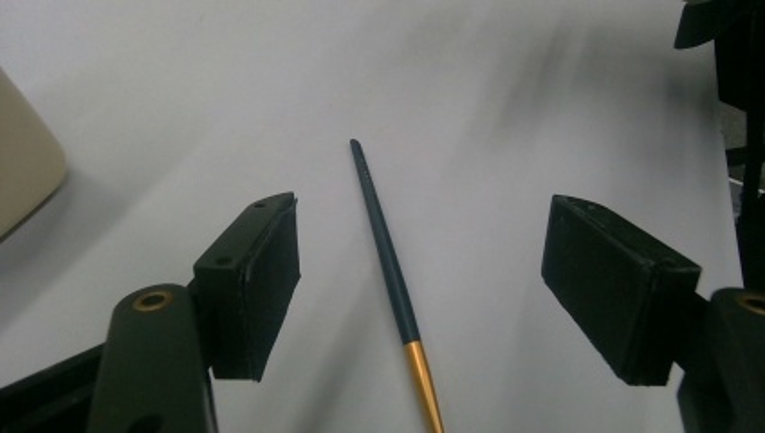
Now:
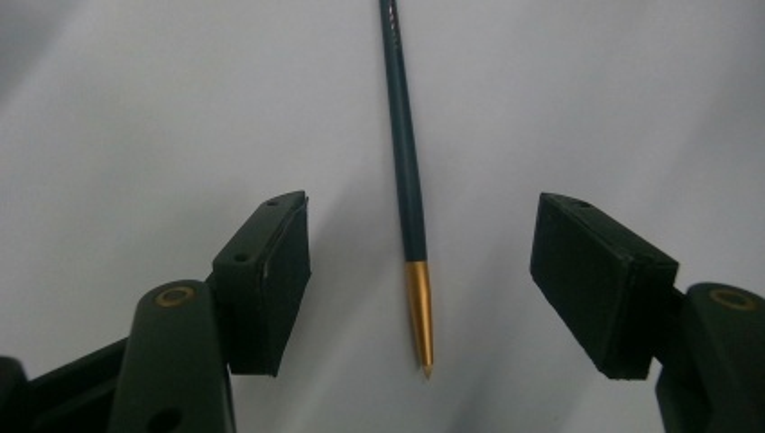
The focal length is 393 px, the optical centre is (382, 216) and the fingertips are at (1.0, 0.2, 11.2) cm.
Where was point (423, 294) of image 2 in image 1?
[422, 376]
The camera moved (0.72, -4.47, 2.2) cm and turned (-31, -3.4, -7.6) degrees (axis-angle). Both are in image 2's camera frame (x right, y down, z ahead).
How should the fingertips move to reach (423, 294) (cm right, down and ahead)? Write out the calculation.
In image 1: (422, 376)
Lens distortion: small
Corrected for the turn = (422, 376) rotated by (31, 3.4, 7.6) degrees = (436, 161)
Shift in y = 161 − 294 = -133 px
Pixels from centre = 161 − 216 = -55 px
Depth = (focal length × move down − pixels from centre × move ahead) ÷ shift = (393 × (-4.47) − (-55) × 2.2) ÷ (-133) = (-1756.71 − (-121)) ÷ (-133) = -1635.71 ÷ (-133) = 12.3 cm
Right of the camera = (x − centre x) × depth ÷ focal length = (423 − 382) × 12.3 ÷ 393 = 1.3 cm
Down from the camera = (y − centre y) × depth ÷ focal length = (294 − 216) × 12.3 ÷ 393 = 2.4 cm
From the fingertips = (right, down, depth) − fingertips = (1.3, 2.4, 12.3) − (1.0, 0.2, 11.2) = (0.3, 2.2, 1.1) cm
Between the fingers? no
